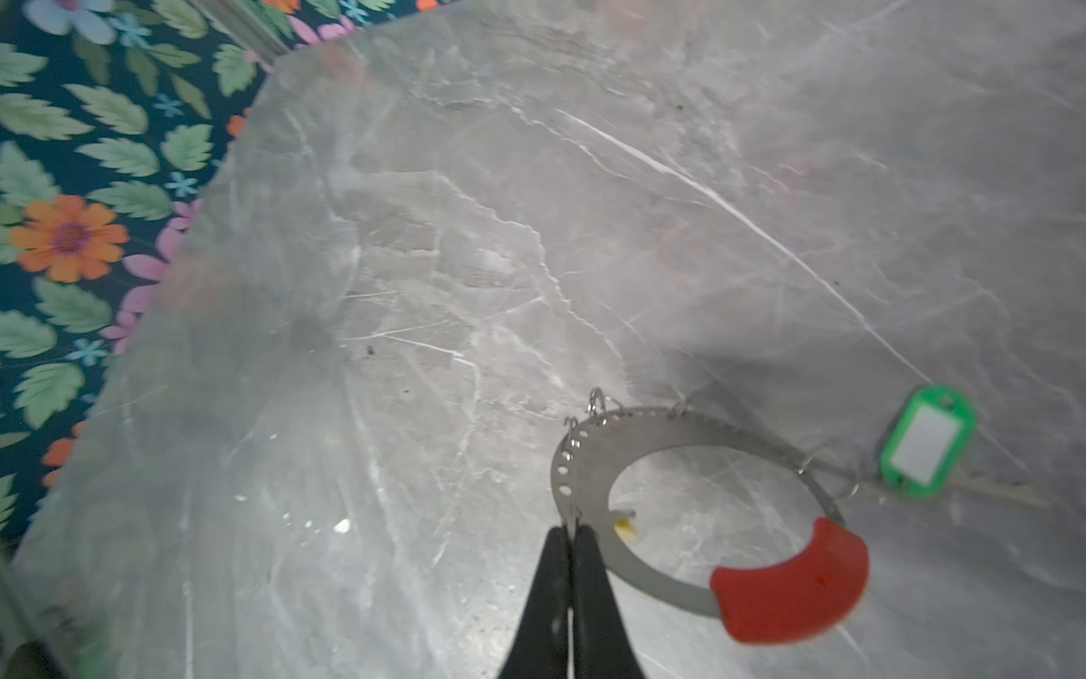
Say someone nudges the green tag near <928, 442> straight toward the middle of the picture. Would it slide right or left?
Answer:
left
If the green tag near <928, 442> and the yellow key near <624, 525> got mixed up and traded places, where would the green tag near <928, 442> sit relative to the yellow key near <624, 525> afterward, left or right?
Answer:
left
